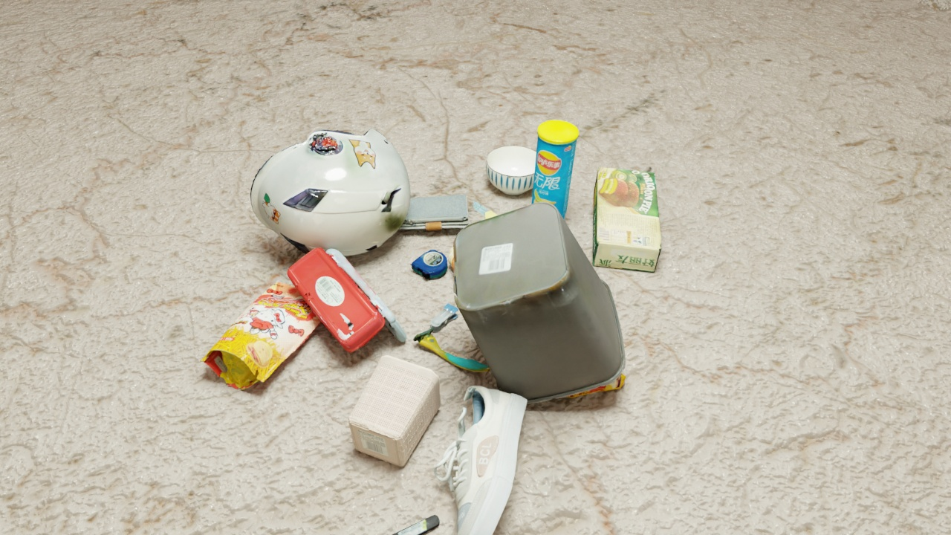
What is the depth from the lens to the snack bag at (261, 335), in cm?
105.7
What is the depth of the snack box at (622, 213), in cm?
127.9
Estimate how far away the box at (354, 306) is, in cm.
108.5
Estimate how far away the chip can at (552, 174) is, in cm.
123.2
